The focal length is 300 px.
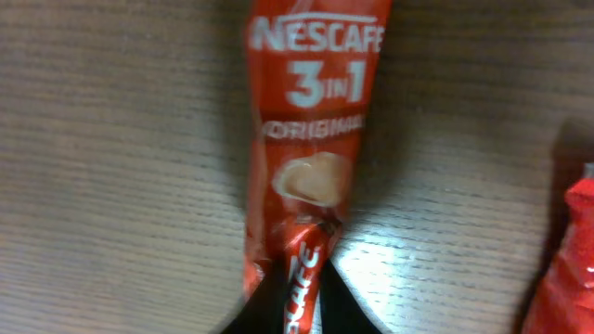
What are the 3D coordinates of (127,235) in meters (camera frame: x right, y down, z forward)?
(-0.061, 0.024, 0.106)

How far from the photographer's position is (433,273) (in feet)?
0.312

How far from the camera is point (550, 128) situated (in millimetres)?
72

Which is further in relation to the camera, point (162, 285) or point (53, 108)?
point (162, 285)

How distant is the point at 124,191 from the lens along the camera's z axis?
0.320 ft

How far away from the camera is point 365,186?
0.281 feet

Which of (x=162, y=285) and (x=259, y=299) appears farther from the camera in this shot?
(x=162, y=285)

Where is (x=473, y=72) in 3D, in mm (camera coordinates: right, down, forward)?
(40, -22, 69)

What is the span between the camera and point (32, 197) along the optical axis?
0.341 feet

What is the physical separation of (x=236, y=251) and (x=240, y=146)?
39 millimetres

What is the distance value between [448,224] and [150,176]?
0.091 meters

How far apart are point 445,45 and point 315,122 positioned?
0.034 metres

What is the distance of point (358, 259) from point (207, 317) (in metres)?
0.067

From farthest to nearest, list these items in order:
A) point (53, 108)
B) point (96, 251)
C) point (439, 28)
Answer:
point (96, 251), point (53, 108), point (439, 28)

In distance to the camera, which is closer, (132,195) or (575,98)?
(575,98)

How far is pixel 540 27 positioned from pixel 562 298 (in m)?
0.067

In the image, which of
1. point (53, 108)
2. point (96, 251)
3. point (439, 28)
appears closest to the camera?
point (439, 28)

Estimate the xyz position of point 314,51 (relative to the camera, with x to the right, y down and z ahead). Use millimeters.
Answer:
(3, -24, 63)

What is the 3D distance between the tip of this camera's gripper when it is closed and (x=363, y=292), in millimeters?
26

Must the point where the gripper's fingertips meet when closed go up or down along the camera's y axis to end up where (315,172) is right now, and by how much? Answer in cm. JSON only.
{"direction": "up", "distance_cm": 3.3}

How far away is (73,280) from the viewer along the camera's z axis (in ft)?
0.395

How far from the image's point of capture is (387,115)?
7.6 centimetres

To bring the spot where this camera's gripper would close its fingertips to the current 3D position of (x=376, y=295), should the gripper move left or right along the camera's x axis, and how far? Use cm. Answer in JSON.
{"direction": "right", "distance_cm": 2.7}

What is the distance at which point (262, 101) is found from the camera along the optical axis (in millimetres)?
69

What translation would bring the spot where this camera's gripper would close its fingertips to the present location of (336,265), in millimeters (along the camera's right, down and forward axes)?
(13, -1, 4)

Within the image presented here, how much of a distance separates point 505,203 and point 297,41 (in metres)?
0.070

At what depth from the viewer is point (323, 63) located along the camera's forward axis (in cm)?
6.4
